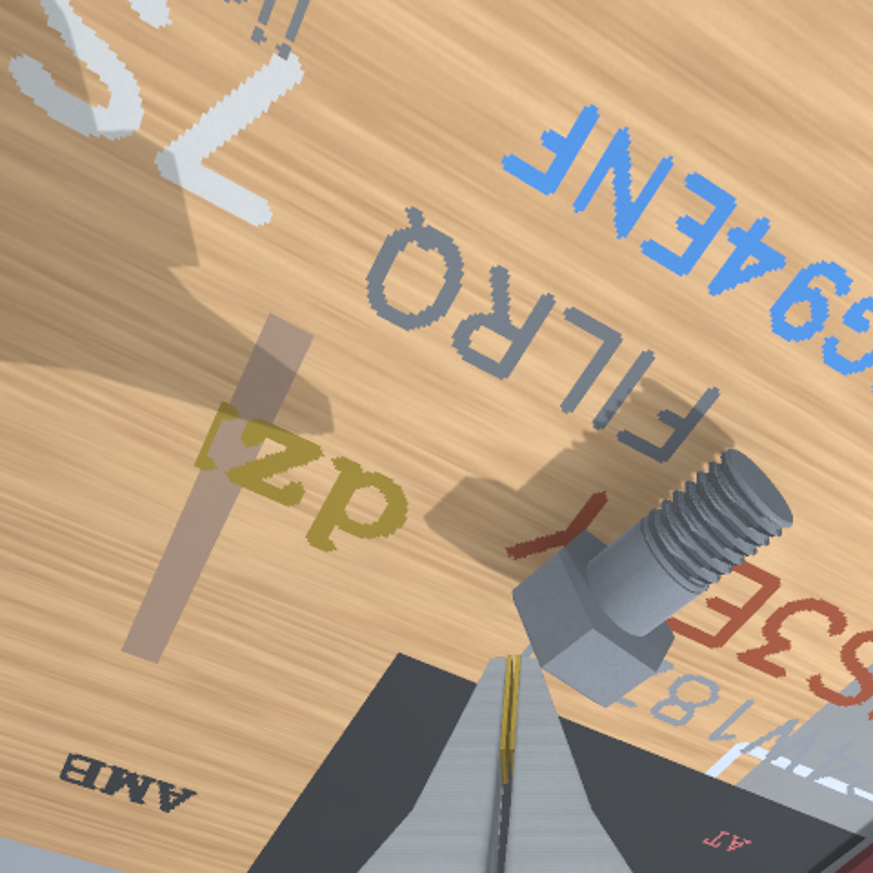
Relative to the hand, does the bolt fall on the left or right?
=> right
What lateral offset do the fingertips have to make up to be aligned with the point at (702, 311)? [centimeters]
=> right 3.5
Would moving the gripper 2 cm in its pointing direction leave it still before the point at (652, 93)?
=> Yes.
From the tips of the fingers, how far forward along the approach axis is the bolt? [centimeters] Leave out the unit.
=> 2.4
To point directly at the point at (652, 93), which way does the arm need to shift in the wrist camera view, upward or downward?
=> up
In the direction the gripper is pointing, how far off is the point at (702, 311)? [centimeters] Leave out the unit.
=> 4.6
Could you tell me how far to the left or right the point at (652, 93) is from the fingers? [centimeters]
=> right 2.3
